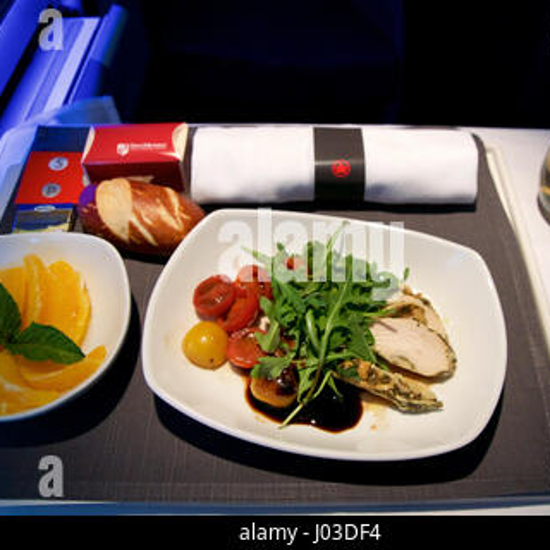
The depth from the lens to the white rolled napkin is 43.2 cm.
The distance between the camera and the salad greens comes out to 38.0 cm.
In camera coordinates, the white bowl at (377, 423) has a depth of 36.0 cm.
